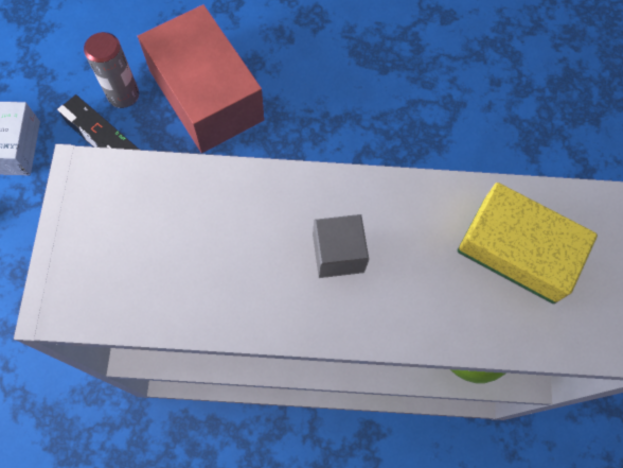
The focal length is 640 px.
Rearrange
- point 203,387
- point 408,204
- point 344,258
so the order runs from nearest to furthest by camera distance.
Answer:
point 344,258
point 408,204
point 203,387

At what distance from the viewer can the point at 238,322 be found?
0.51m

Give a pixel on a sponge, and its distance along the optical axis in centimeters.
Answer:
(528, 243), 50.0 centimeters

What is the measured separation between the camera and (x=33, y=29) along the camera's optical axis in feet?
3.63

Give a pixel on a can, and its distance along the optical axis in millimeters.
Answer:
(111, 69), 956 millimeters

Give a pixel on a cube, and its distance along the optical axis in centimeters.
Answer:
(340, 245), 49.1 centimeters

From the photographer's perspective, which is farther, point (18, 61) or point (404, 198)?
point (18, 61)

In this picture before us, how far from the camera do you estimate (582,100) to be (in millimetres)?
1088

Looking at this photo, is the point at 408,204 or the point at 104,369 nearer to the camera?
the point at 408,204

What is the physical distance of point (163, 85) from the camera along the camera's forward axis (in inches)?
40.03

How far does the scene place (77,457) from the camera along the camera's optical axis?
869 millimetres

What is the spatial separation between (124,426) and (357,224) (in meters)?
0.56

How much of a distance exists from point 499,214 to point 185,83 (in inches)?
23.98

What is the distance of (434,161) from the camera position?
1040mm

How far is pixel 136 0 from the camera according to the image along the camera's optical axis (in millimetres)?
1133

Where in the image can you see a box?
[202,78]

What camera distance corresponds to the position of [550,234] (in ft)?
1.65

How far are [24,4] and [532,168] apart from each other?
2.997 feet

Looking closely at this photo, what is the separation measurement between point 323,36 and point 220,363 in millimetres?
652

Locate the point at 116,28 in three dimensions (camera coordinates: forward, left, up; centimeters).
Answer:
(111.2, 33.9, 35.6)

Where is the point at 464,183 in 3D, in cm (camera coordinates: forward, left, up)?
(55.5, -13.3, 4.4)
